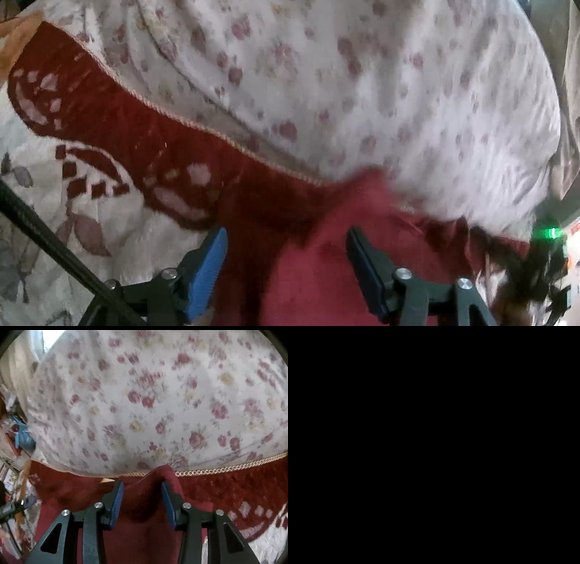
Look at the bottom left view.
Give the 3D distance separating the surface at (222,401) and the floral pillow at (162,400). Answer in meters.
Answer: About 0.097m.
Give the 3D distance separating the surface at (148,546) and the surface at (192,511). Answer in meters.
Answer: About 0.087m.
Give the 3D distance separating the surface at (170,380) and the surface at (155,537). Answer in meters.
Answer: About 0.227m.
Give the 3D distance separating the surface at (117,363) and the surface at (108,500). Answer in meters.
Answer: About 0.228m.
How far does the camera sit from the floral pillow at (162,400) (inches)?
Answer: About 6.7in.
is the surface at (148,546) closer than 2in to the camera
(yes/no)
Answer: No.
